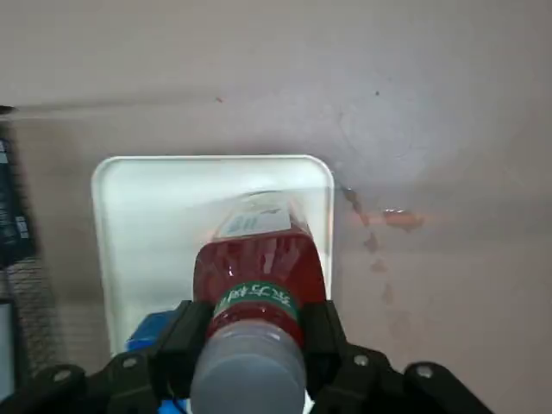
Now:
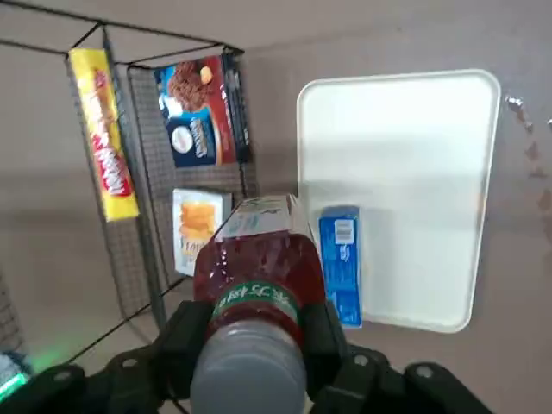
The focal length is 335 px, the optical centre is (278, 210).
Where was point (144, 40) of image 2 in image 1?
out of view
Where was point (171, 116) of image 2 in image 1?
out of view
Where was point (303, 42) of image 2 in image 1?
[96, 105]
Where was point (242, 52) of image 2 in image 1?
[7, 111]
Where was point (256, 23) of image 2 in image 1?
[25, 74]
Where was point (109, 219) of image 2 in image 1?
out of view
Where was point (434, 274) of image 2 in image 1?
hidden
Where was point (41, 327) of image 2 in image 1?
out of view
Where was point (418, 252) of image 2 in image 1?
hidden
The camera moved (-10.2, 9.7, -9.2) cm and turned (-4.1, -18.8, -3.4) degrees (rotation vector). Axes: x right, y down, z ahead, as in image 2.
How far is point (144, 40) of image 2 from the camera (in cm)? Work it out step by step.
Match in image 1: out of view, so can't triangulate
Depth by eye ~ 57.5 cm
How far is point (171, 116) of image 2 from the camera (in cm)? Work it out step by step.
Match in image 1: out of view, so can't triangulate
Depth by eye ~ 52.7 cm
